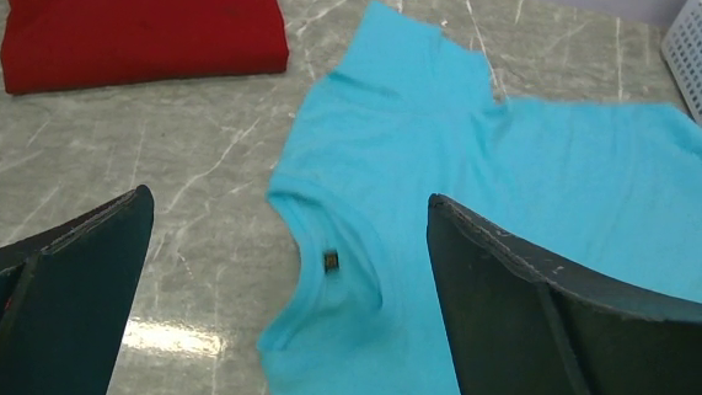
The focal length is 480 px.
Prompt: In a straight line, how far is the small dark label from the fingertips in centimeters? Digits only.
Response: 28.0

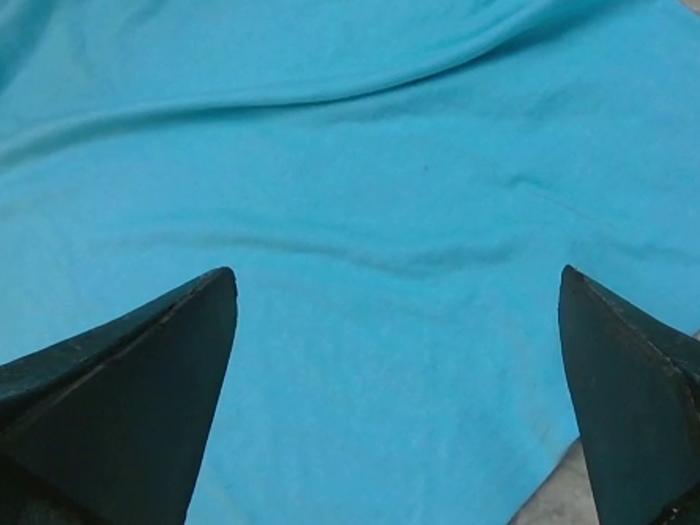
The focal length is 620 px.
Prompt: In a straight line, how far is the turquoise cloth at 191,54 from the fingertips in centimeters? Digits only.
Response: 28.3

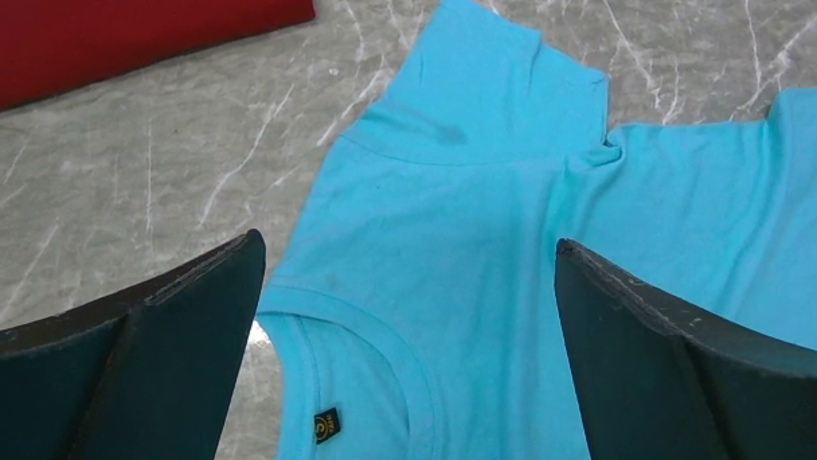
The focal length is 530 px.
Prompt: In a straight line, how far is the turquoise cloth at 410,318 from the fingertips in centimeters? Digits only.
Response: 21.9

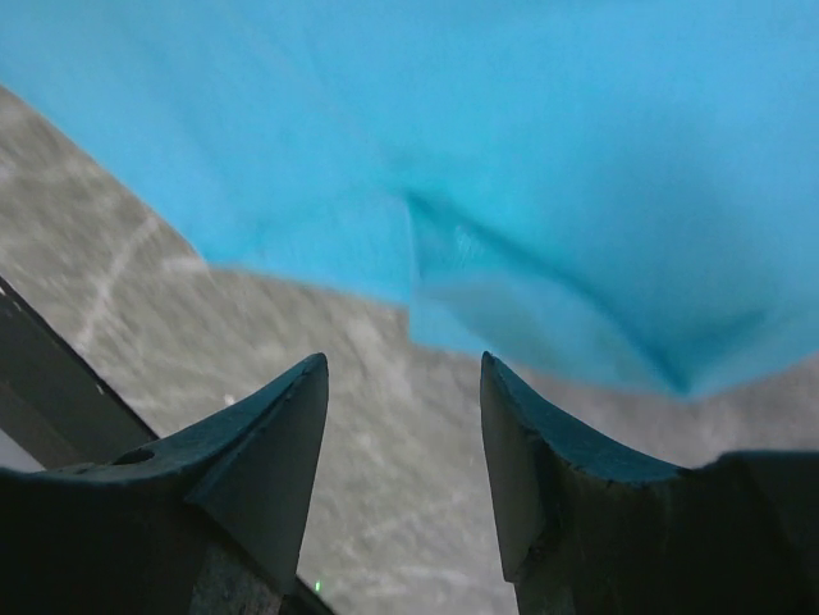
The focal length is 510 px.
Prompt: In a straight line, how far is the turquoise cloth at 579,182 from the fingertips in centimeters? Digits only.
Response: 9.0

